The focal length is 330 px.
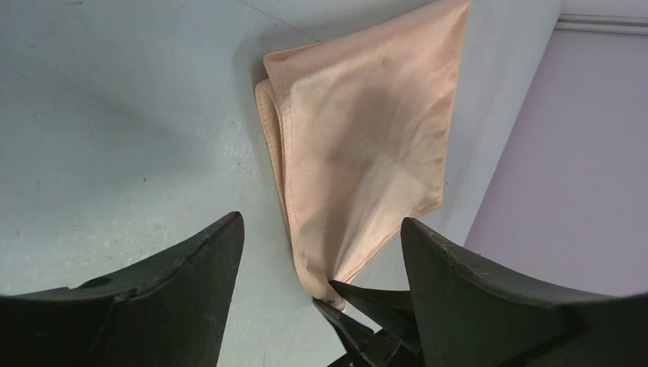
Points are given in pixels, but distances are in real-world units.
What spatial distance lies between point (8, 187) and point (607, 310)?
15.7 cm

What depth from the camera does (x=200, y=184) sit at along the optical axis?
0.164 meters

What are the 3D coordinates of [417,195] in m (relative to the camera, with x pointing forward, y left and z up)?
(0.407, -0.114, -0.013)

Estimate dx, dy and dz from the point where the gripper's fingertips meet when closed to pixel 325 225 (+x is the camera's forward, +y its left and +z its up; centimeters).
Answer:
(12.1, -0.1, -1.6)

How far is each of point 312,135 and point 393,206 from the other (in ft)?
0.596

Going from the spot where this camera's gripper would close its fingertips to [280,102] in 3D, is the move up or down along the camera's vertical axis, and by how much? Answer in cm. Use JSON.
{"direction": "up", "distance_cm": 6.3}

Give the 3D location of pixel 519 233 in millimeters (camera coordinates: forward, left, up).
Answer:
(803, -477, -120)

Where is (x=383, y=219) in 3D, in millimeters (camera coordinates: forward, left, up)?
(356, -63, -37)

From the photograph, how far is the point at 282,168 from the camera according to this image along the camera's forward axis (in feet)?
0.675

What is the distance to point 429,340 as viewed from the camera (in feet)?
0.368

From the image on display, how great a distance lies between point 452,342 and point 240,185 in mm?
134

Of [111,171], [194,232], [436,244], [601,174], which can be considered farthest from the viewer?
[601,174]

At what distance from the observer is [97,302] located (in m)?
0.055

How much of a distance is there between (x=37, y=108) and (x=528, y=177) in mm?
911

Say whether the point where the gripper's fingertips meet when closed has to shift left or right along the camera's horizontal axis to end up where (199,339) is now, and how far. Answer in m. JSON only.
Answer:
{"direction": "left", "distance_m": 0.036}

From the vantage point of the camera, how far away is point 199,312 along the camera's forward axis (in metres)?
0.098

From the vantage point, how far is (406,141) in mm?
326

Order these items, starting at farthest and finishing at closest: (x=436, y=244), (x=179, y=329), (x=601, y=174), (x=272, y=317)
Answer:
(x=601, y=174) > (x=272, y=317) > (x=436, y=244) > (x=179, y=329)

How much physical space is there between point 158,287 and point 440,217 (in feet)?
1.755

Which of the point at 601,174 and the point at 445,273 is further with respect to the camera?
the point at 601,174

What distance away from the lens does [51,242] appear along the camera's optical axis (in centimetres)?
12.3

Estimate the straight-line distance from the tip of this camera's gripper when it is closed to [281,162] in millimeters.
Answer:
68

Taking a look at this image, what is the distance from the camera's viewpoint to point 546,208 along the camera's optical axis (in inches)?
30.49

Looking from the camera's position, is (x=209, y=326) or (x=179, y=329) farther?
(x=209, y=326)

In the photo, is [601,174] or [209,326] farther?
[601,174]

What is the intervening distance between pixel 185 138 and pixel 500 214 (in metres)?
0.853

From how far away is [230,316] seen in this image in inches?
8.64
